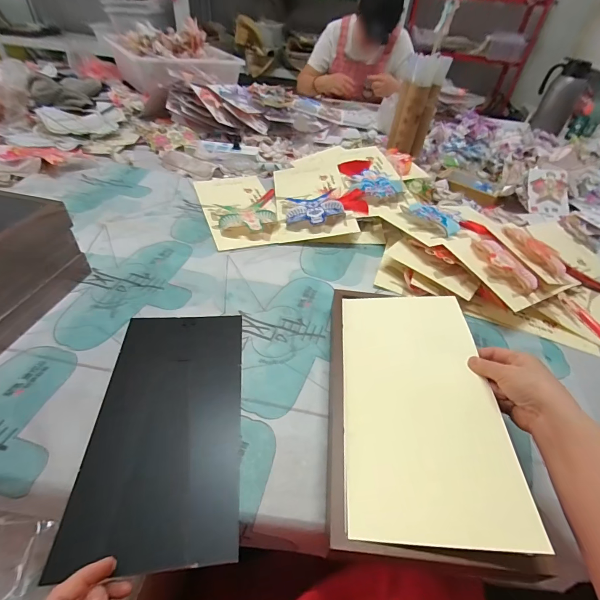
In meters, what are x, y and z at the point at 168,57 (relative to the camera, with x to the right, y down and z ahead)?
(-0.524, -0.969, 1.339)

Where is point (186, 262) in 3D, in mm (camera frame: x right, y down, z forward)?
(-219, -72, 644)

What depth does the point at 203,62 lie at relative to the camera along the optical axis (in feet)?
4.495

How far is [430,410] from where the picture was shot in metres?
0.397

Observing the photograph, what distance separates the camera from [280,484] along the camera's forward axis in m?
0.372

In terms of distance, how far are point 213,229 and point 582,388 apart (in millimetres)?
717

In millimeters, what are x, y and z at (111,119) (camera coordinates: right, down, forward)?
(-640, -614, 1138)

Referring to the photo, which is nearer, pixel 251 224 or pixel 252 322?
pixel 252 322

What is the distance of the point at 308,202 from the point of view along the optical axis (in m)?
0.790

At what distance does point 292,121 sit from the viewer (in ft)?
3.798

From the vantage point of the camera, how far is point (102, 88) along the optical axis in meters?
1.292

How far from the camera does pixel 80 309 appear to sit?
54.0 cm

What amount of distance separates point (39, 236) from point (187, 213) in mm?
314

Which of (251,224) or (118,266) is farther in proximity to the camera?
(251,224)

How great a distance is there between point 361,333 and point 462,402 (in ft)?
0.508

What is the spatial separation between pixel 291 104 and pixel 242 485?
130.3 centimetres

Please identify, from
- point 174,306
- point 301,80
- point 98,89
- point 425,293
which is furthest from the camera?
point 301,80

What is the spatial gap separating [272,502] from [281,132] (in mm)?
1156

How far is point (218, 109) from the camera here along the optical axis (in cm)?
105.5

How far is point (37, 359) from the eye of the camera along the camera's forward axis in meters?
0.465

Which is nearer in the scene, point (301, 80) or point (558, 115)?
point (558, 115)

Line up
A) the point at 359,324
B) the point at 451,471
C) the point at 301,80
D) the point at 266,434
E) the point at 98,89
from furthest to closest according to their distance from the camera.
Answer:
1. the point at 301,80
2. the point at 98,89
3. the point at 359,324
4. the point at 266,434
5. the point at 451,471

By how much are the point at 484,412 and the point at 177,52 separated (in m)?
1.710
